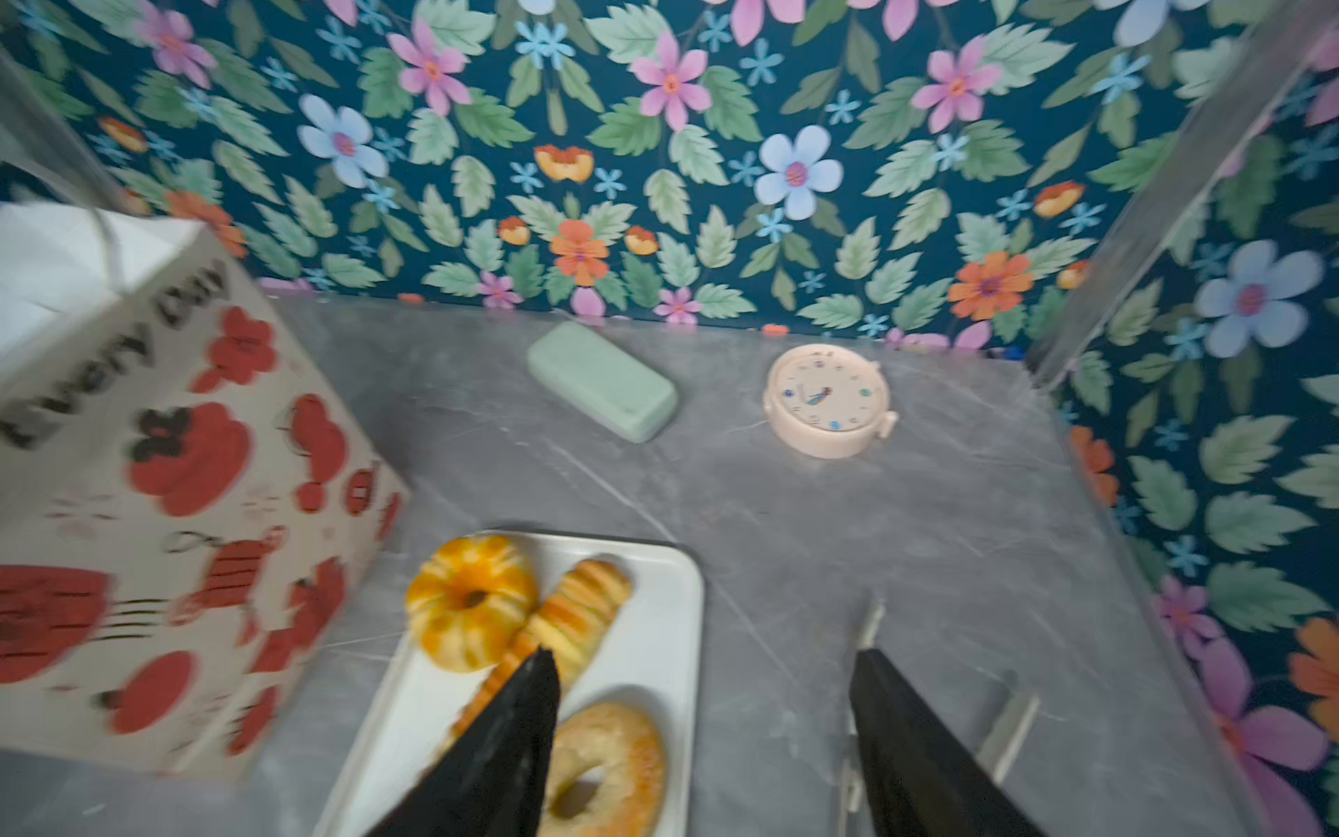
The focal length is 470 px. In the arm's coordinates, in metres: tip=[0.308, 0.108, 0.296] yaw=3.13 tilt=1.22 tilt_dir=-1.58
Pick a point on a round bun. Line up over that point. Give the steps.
Round bun: at (471, 597)
Where the gripper would land: (705, 810)
Gap right in the picture ≈ -0.171 m
Gap up in the picture ≈ 0.114 m
Picture right, in the arm's axes = (cos(yaw), sin(yaw)) = (cos(3.13), sin(3.13)) = (-1.000, 0.012)
Picture up, in the arm's axes = (-sin(yaw), cos(yaw)) = (-0.012, -1.000)
Move = gap right × picture right + gap up × picture up = -0.171 × (-1.000, 0.012) + 0.114 × (-0.012, -1.000) = (0.170, -0.116) m
Goal = tip + move = (0.308, 0.108) + (0.170, -0.116) = (0.478, -0.008) m
Length of the move = √(0.170² + (-0.116)²) = 0.206 m
Lined up already (within 0.02 m)? 0.206 ≥ 0.02, so no
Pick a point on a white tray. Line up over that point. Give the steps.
White tray: at (644, 667)
Where the gripper would land: (705, 810)
Gap right in the picture ≈ -0.043 m
Gap up in the picture ≈ 0.079 m
Picture right, in the arm's axes = (cos(yaw), sin(yaw)) = (cos(3.13), sin(3.13)) = (-1.000, 0.012)
Picture up, in the arm's axes = (-sin(yaw), cos(yaw)) = (-0.012, -1.000)
Move = gap right × picture right + gap up × picture up = -0.043 × (-1.000, 0.012) + 0.079 × (-0.012, -1.000) = (0.042, -0.080) m
Goal = tip + move = (0.308, 0.108) + (0.042, -0.080) = (0.350, 0.028) m
Length of the move = √(0.042² + (-0.080)²) = 0.090 m
Lined up already (within 0.02 m)? 0.090 ≥ 0.02, so no
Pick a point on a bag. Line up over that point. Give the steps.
Bag: at (202, 501)
Where the gripper would land: (705, 810)
Gap right in the picture ≈ -0.268 m
Gap up in the picture ≈ 0.112 m
Picture right, in the arm's axes = (cos(yaw), sin(yaw)) = (cos(3.13), sin(3.13)) = (-1.000, 0.012)
Picture up, in the arm's axes = (-sin(yaw), cos(yaw)) = (-0.012, -1.000)
Move = gap right × picture right + gap up × picture up = -0.268 × (-1.000, 0.012) + 0.112 × (-0.012, -1.000) = (0.267, -0.115) m
Goal = tip + move = (0.308, 0.108) + (0.267, -0.115) = (0.575, -0.007) m
Length of the move = √(0.267² + (-0.115)²) = 0.291 m
Lined up already (within 0.02 m)? 0.291 ≥ 0.02, so no
